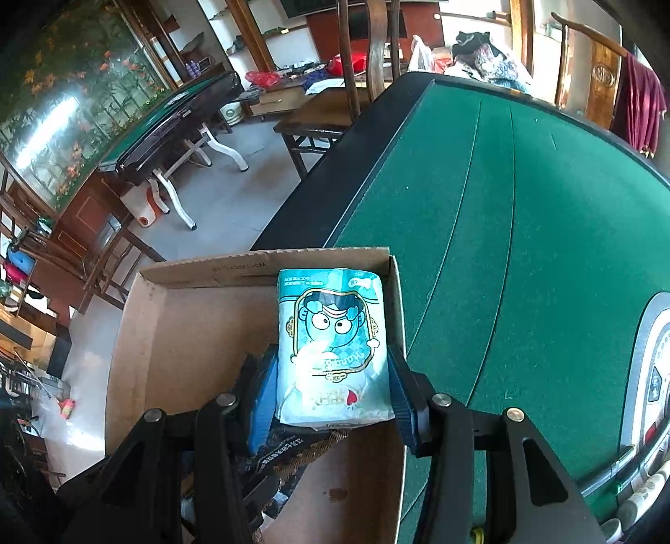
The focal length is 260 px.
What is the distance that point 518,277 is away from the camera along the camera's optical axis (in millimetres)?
153

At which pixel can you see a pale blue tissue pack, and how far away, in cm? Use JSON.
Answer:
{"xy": [331, 343], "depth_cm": 10.9}

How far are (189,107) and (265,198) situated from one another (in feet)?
2.390

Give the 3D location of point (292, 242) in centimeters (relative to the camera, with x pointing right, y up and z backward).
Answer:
(-3.3, 3.4, -21.3)

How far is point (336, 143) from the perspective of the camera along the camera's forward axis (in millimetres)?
272

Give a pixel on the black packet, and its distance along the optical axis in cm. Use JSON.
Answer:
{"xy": [293, 452], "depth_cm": 10.7}

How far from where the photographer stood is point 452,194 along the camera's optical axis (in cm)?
20.1

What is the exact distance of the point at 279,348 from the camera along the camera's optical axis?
0.354 feet

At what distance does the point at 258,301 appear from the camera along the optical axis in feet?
0.589

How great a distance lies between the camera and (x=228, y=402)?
0.073 m

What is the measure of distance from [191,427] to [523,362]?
18.0cm

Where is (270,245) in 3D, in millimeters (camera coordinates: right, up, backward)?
(-52, 33, -218)

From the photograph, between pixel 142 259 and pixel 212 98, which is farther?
pixel 142 259

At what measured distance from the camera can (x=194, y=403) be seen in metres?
0.154

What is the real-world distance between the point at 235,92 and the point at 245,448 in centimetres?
168.9

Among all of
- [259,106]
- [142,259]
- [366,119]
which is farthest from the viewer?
[259,106]

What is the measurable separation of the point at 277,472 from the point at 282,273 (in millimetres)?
104

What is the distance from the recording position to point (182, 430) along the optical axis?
0.208 ft

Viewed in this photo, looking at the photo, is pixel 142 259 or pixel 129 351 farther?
pixel 142 259
